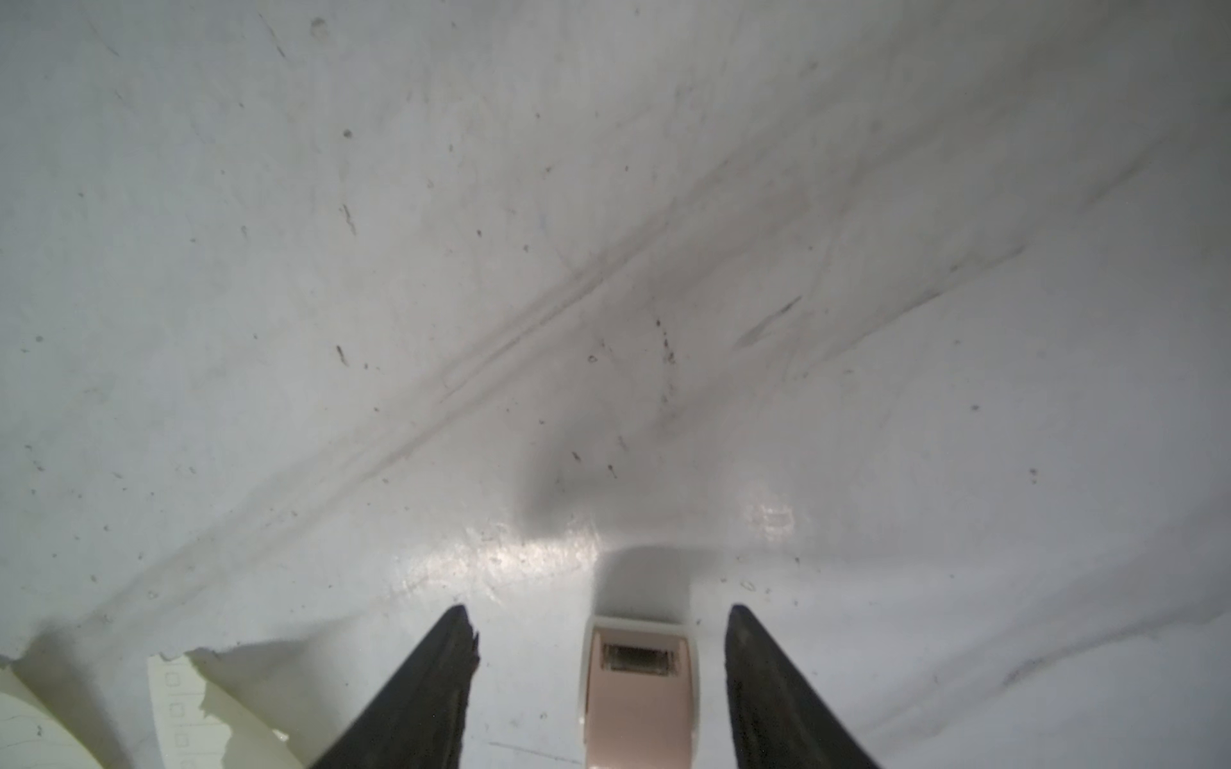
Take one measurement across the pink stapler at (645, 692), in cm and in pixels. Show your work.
Physical size ≈ 2.5 cm
Edges: (585, 692), (695, 692)
Size in pixels = 695 - 585 = 110 px
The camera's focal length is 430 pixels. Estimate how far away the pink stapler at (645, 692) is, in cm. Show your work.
Distance from the camera = focal length · physical size / size in pixels = 430 · 2.5 / 110 = 9.8 cm
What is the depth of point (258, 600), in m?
0.129
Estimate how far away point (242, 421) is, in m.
0.118
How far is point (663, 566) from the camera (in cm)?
11.5
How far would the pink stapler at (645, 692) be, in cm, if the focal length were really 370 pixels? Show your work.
Distance from the camera = focal length · physical size / size in pixels = 370 · 2.5 / 110 = 8.4 cm
